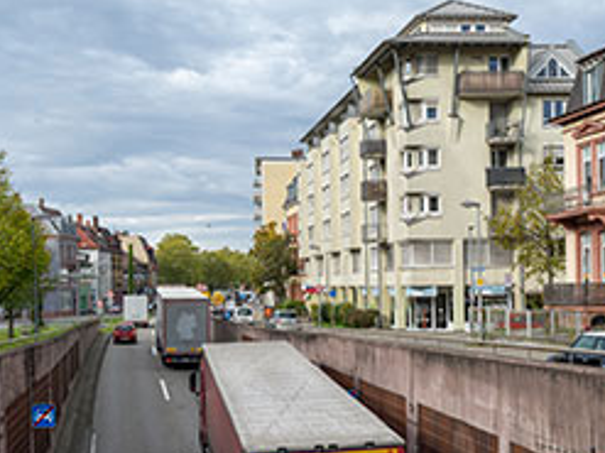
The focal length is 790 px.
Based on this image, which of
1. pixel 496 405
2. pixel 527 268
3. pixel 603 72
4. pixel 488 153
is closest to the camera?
pixel 496 405

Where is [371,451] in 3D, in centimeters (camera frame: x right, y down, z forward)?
(90, 304, 1066)

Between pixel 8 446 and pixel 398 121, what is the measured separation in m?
47.7

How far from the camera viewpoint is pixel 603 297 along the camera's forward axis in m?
36.5

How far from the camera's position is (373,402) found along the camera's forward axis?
18658 mm

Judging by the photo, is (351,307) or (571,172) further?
(351,307)

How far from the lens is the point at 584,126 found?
38.7 m

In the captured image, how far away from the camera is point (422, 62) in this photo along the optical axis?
59.0m

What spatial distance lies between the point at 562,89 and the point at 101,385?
3859 cm

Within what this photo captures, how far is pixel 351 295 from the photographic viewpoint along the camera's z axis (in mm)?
69154

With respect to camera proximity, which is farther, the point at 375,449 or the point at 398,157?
the point at 398,157

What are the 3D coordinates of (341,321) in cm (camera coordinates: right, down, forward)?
(249, 650, 5387)

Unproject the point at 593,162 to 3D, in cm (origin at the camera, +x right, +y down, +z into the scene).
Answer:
(1304, -276, 3854)

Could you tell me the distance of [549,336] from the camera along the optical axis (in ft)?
98.9

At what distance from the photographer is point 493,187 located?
5842cm

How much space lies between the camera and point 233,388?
47.5ft

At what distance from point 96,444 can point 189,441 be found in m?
3.20

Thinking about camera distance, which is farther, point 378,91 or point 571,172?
point 378,91

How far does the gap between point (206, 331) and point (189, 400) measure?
8842 mm

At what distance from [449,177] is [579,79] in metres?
19.1

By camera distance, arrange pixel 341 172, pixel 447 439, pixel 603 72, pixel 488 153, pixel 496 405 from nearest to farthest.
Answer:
pixel 496 405 → pixel 447 439 → pixel 603 72 → pixel 488 153 → pixel 341 172

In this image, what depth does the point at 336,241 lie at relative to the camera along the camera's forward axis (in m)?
74.6

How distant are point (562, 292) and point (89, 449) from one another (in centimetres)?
2341
